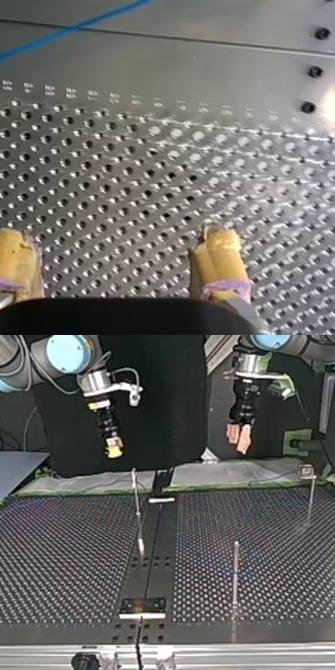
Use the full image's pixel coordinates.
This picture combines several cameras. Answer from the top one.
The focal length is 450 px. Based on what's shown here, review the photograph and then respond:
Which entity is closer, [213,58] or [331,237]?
[213,58]

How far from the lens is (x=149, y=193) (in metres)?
0.433

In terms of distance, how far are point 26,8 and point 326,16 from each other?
0.252 metres

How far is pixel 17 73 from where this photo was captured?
1.323 ft

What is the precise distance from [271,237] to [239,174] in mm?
68

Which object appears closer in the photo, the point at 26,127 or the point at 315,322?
the point at 26,127

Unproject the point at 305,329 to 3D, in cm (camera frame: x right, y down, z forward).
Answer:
(13.2, 15.7, 45.7)

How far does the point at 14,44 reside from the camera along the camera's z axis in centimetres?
39.8

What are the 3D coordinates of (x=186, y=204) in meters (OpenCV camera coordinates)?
(0.018, 0.035, 0.430)

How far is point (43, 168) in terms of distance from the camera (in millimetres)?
422

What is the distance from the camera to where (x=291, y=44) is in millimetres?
400

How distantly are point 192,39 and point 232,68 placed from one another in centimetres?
4.3

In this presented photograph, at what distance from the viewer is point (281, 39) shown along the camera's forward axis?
39.9 centimetres

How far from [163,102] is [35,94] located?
11.7 centimetres

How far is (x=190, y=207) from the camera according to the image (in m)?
0.431

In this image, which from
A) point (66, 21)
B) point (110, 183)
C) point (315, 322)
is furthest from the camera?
point (315, 322)

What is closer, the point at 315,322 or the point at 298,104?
the point at 298,104

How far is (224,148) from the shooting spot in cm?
41.9

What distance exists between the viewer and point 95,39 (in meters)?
0.398

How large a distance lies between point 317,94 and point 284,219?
114mm

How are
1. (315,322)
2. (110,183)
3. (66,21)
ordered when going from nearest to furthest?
(66,21), (110,183), (315,322)

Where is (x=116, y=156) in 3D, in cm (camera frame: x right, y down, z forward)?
(-4.7, -1.1, 42.0)
